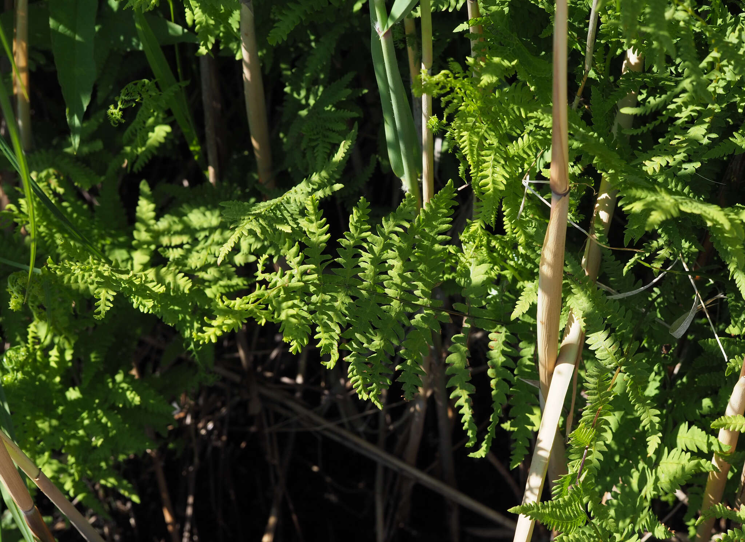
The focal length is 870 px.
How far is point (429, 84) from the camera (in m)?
0.48
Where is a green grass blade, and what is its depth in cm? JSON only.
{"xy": [168, 83], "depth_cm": 62.3}
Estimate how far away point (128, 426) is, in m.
0.69
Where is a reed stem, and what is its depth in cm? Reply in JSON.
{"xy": [398, 110], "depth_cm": 53.5}
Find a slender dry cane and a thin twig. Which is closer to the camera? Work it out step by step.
Slender dry cane: at (209, 117), depth ≈ 69.4 cm
Thin twig: at (388, 460), depth ≈ 77.6 cm
Comparison: 69.4 < 77.6
Closer to the camera: slender dry cane
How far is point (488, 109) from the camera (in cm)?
49.7
